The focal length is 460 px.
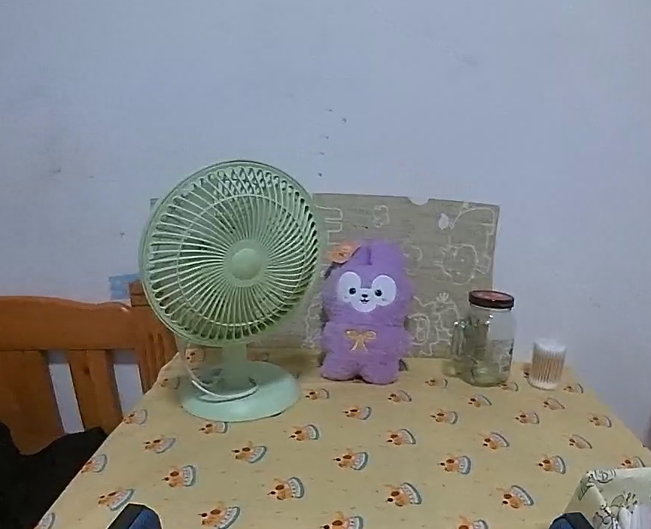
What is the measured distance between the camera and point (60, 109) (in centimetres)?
75.3

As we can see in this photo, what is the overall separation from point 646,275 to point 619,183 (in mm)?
188

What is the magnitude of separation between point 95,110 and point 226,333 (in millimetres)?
537

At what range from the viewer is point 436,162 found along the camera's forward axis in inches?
29.59

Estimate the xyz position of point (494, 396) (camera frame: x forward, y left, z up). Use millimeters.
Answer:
(638, -253, -190)

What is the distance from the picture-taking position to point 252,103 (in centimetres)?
74.6

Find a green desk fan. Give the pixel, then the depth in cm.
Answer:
[233, 287], 50.1 cm

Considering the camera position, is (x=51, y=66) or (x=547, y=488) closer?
(x=547, y=488)

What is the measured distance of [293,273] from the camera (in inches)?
21.77

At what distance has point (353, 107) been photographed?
2.437 feet

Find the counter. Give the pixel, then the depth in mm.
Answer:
(346, 490), 422 mm

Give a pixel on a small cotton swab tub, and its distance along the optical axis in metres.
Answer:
[547, 363], 0.664 metres

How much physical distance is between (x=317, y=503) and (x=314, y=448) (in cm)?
10.3

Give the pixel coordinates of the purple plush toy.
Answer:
[366, 314]

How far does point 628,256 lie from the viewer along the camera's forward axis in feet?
2.467

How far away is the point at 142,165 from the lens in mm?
767

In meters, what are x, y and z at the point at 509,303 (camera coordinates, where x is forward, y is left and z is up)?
(0.664, -0.277, -0.051)

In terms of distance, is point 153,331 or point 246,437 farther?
point 153,331

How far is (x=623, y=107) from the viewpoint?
710mm

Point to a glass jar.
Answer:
(489,340)

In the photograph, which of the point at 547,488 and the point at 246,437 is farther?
the point at 246,437

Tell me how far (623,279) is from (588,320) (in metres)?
0.111

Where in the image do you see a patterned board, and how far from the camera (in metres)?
(451, 250), 0.773 metres
